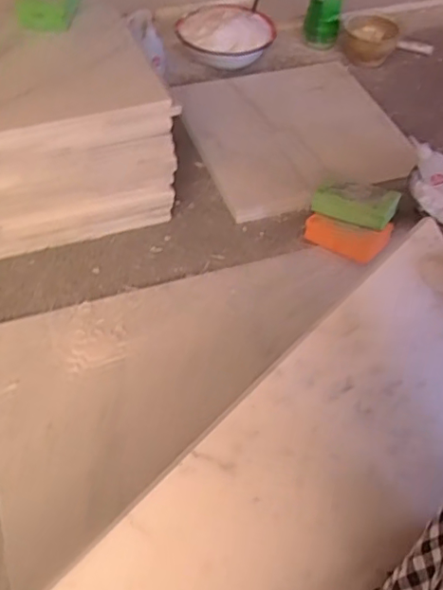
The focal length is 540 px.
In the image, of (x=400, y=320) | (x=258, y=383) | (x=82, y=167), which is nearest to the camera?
(x=258, y=383)

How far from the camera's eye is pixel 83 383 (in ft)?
1.833

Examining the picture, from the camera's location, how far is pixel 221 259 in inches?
27.24

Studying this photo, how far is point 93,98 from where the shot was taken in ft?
2.198

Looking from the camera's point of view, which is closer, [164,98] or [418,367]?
[418,367]

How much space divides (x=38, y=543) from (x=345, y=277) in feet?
1.485

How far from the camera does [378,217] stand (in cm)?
66.4

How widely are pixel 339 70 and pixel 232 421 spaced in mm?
772

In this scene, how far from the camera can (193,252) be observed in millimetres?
697

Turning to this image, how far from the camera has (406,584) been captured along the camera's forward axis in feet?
0.861

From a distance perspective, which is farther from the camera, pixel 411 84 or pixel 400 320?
pixel 411 84

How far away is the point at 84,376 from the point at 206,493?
22.9cm

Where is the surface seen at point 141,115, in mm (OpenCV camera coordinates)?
(-90, -199, 634)

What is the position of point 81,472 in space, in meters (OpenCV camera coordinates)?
(-0.134, 0.170, 0.496)

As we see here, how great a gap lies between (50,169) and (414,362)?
0.431 m

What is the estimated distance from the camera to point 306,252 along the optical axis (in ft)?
2.291

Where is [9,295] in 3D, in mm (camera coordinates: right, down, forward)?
(-253, 3, 642)

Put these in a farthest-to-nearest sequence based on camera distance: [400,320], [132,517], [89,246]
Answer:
[89,246], [400,320], [132,517]

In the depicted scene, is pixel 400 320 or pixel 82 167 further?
pixel 82 167

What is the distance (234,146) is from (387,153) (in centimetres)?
22.2

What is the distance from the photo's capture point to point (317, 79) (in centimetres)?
95.8

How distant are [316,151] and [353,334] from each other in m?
0.440

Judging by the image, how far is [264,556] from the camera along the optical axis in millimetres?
416
